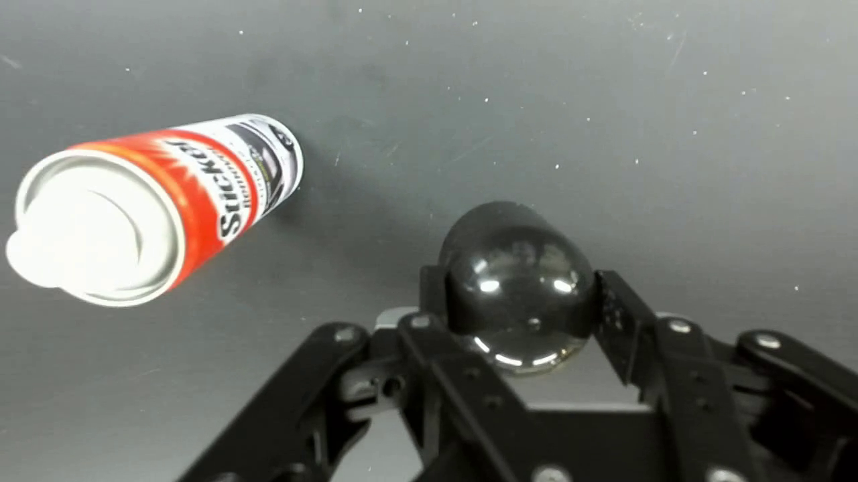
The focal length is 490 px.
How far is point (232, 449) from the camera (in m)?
0.08
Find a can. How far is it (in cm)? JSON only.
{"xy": [195, 187], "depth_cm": 16.5}
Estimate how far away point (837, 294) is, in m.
0.31
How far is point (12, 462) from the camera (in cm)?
36.7
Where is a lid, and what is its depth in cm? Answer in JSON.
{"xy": [516, 268], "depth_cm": 15.1}
